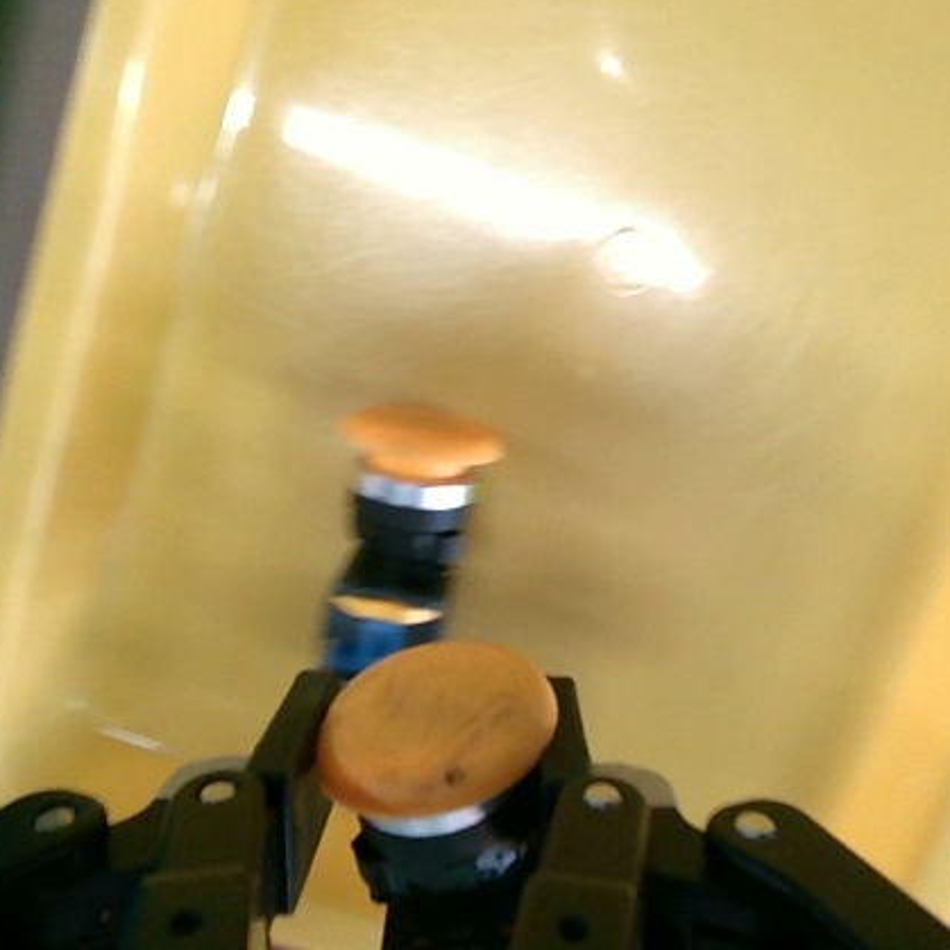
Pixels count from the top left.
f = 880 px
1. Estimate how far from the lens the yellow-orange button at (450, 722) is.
The depth is 13.5cm.
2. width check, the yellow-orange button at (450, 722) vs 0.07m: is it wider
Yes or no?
no
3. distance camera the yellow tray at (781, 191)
Roughly 22.0cm from the viewpoint.
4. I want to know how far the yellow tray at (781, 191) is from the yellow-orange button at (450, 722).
15.5cm
